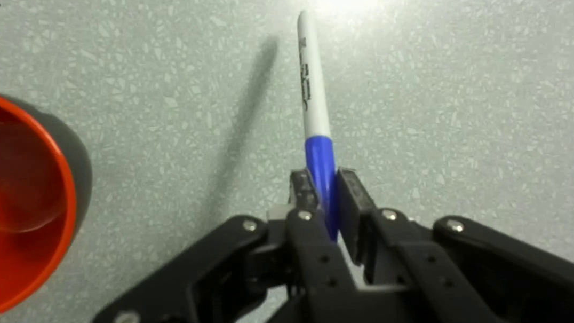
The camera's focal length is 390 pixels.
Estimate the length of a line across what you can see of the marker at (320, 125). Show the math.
Physical size ≈ 1.2 cm
Edge pixels: (304, 128), (329, 124)
Size in pixels = √((329 − 304)² + (128 − 124)²) = 25 px
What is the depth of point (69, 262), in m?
0.23
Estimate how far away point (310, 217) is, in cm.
12.6
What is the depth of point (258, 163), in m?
0.25
